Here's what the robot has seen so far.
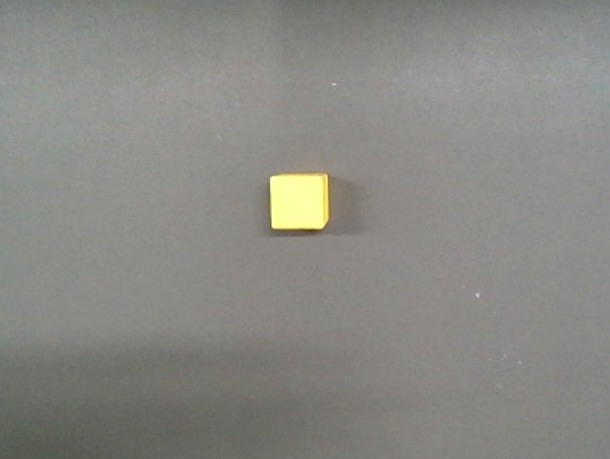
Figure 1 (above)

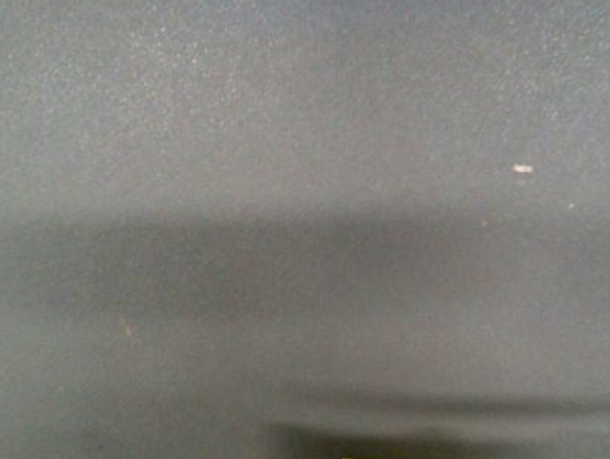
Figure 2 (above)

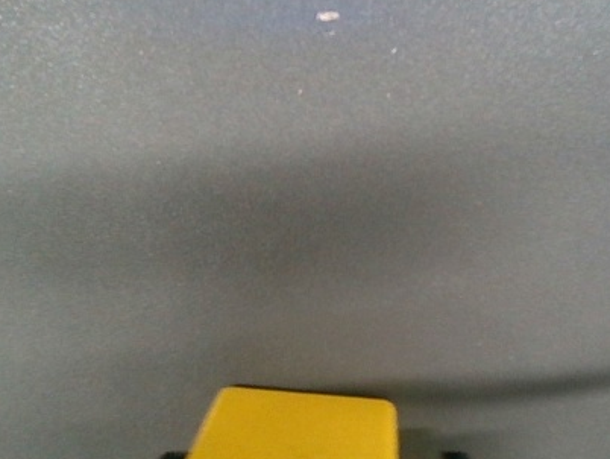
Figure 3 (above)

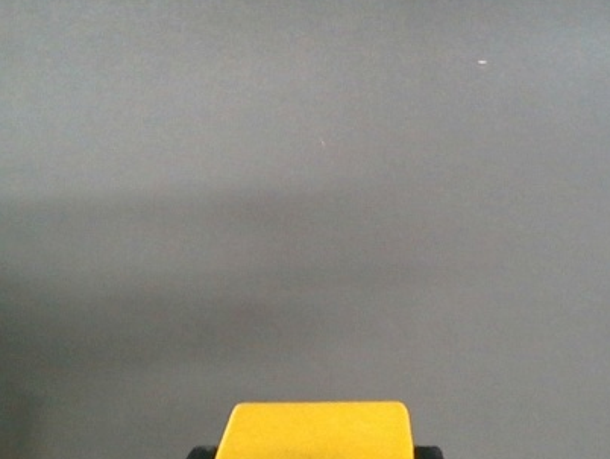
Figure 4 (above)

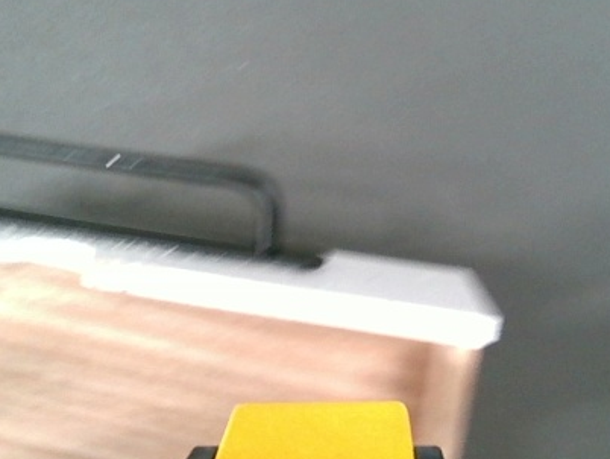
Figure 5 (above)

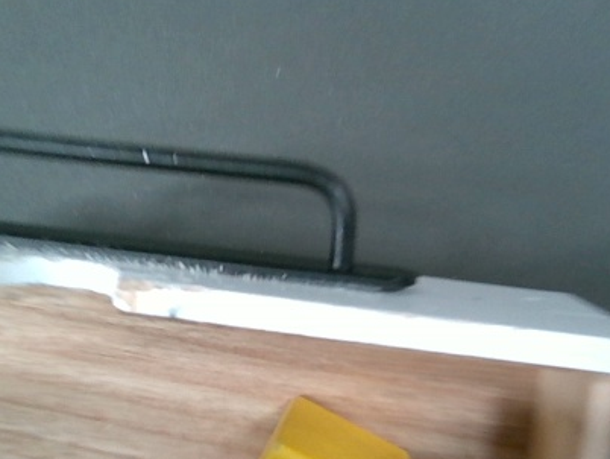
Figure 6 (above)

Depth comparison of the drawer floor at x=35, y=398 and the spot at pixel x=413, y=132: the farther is the spot at pixel x=413, y=132.
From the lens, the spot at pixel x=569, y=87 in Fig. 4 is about 406 millimeters away.
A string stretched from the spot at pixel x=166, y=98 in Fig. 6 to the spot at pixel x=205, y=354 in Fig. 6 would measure 157 millimeters.
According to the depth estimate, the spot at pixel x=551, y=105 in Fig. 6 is 307 millimeters from the camera.
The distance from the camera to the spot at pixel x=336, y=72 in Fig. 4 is 437 millimeters.
